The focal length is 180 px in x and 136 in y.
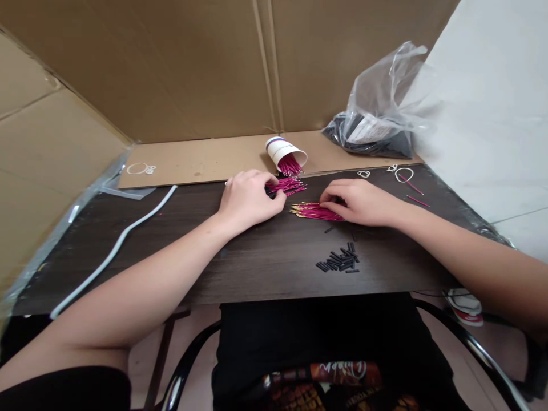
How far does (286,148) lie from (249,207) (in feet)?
0.624

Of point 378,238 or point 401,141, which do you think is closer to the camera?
point 378,238

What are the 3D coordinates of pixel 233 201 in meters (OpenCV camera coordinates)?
(-0.061, -0.007, 0.289)

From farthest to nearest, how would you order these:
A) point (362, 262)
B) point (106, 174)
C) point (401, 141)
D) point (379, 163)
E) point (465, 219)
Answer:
point (106, 174) > point (379, 163) > point (401, 141) > point (465, 219) > point (362, 262)

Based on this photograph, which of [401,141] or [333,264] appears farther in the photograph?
[401,141]

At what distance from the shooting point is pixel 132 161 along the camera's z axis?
491 millimetres

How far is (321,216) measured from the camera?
0.338 meters

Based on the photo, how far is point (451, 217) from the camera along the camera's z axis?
1.014 feet

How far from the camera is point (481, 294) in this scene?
0.691 feet

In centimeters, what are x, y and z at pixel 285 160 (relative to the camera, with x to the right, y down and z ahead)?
(2.8, -13.2, 40.8)

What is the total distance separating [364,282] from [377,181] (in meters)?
0.275

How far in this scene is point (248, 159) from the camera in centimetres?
45.4

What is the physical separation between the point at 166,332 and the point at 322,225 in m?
0.991

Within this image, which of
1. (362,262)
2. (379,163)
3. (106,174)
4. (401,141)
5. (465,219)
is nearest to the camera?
(362,262)

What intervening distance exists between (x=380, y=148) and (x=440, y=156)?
0.400ft

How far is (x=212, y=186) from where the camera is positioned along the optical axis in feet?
1.405

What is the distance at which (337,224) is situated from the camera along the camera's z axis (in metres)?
0.327

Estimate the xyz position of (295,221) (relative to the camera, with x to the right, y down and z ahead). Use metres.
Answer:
(0.042, 0.040, 0.342)

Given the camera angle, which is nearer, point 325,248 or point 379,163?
point 325,248

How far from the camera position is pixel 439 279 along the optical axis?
0.824 ft

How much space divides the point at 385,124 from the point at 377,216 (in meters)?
0.214

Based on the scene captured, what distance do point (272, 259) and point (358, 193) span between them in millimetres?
195

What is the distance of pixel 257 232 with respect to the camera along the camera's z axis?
34.1 centimetres
